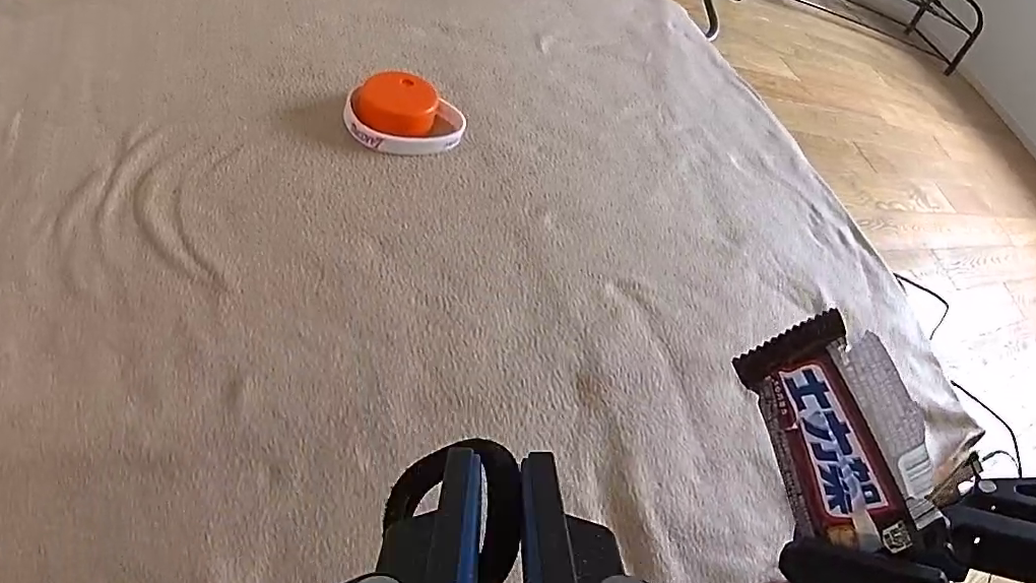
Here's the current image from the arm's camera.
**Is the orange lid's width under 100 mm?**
Yes

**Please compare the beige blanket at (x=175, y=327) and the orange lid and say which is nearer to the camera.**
The beige blanket

